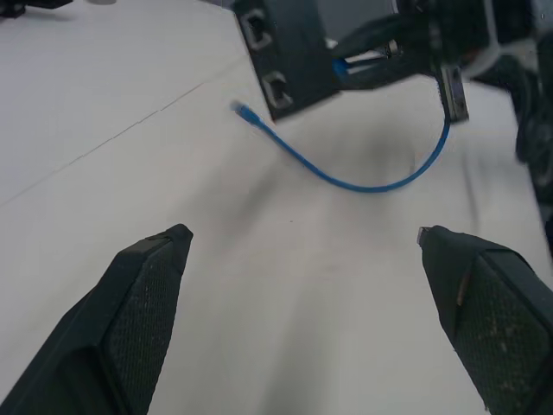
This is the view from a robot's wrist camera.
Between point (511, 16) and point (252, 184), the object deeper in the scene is point (252, 184).
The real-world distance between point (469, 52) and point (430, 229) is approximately 14.4 centimeters.
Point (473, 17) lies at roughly 17.9 centimeters from the camera.
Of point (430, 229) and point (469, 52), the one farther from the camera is point (469, 52).
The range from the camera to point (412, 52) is 19.7 centimeters.
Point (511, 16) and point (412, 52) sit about 4.9 centimeters from each other.
